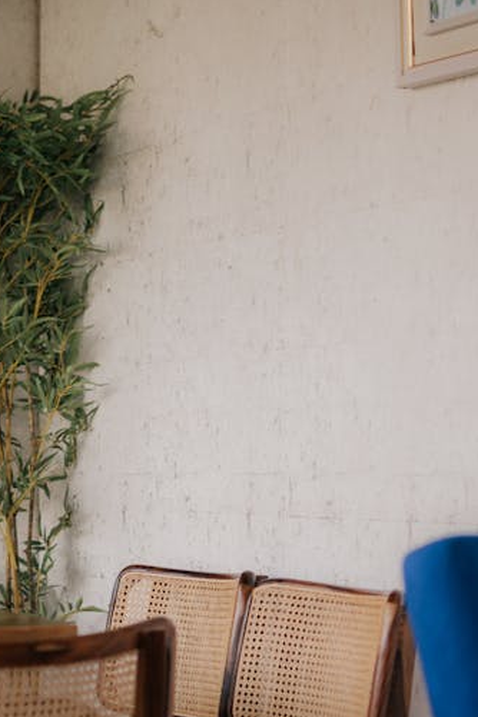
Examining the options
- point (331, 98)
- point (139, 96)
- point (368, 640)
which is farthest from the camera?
point (139, 96)

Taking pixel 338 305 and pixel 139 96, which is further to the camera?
pixel 139 96

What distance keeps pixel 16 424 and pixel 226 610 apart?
4.43ft

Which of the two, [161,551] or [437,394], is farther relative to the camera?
[161,551]

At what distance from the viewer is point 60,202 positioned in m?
4.12

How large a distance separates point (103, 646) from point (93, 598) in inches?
82.6

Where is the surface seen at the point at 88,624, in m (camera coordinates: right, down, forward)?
(-0.42, 0.74, 4.17)

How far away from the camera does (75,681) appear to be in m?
2.10

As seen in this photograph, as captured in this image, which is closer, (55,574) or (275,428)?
(275,428)

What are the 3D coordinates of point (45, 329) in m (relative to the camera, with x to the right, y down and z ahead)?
(-0.54, -0.08, 4.23)

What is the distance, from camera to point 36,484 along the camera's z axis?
4.19 metres

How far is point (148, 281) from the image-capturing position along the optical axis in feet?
13.0

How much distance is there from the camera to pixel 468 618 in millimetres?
1801

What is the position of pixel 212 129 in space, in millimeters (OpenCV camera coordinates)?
(-66, -559, 3760)

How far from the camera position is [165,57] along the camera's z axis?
395 centimetres

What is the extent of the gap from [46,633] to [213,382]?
1.32 m

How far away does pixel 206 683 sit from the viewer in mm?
3224

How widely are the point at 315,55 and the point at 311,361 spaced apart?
0.68m

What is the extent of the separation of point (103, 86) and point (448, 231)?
1.47m

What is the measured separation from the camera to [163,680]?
6.95 feet

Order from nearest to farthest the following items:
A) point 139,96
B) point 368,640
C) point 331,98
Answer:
point 368,640
point 331,98
point 139,96

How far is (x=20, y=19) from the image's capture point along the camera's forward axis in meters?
4.54

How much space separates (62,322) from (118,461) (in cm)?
44
